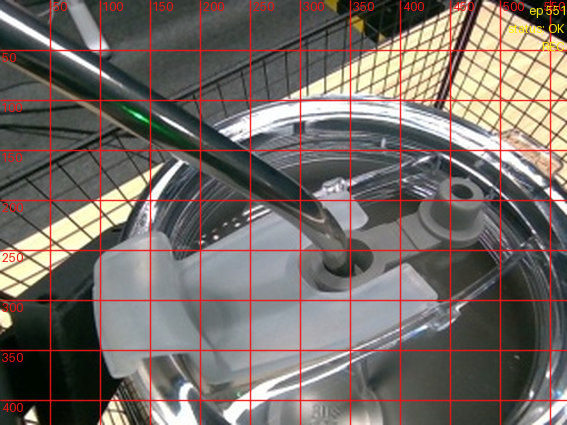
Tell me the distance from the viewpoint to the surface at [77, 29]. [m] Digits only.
1.493
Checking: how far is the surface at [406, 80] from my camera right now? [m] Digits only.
0.399
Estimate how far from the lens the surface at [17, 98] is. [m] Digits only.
1.320
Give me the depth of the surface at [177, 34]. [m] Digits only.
1.493
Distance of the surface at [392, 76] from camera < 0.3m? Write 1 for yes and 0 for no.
0
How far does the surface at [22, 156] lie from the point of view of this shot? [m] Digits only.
1.195
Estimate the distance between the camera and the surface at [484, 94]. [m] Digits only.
0.425
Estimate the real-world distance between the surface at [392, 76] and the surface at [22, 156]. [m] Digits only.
1.190
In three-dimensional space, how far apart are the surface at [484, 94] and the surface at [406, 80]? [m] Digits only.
0.104
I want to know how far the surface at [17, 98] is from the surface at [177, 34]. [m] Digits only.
0.589
